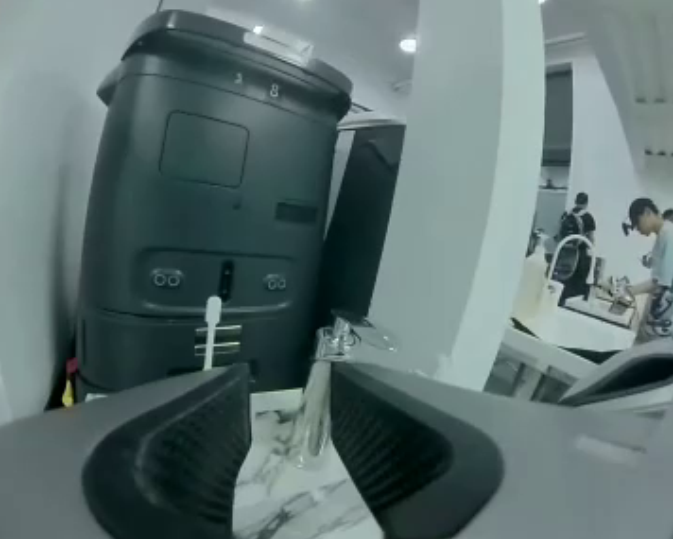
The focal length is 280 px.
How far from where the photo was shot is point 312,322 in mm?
736

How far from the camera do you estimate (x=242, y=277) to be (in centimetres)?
55.5

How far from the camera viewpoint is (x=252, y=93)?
46.5 centimetres

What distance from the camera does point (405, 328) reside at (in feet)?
1.968

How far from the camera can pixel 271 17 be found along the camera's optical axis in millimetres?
3685

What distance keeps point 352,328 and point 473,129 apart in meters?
0.435

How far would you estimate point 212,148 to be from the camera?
45.0 cm

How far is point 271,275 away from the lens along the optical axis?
59.8 centimetres

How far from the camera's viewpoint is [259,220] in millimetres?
547

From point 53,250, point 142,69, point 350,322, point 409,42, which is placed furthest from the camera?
point 409,42

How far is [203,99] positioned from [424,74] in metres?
0.488

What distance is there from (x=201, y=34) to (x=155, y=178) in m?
0.262

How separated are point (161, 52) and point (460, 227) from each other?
62.2 cm

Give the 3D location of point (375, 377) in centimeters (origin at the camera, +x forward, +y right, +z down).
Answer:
(9.4, 1.3, 3.6)

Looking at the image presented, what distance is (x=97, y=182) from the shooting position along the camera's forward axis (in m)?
0.395

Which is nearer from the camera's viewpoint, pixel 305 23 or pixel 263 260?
pixel 263 260

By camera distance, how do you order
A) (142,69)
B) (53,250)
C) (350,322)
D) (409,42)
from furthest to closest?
(409,42) > (53,250) > (142,69) > (350,322)

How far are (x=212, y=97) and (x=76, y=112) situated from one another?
0.431 metres

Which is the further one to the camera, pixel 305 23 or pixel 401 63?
pixel 401 63

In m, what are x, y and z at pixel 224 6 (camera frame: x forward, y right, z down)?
(3.308, -1.718, -4.355)

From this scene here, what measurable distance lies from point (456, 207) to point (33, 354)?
934 mm

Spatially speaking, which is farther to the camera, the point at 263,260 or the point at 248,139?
the point at 263,260

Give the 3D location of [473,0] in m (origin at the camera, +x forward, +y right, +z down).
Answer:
(0.424, 0.311, -0.535)
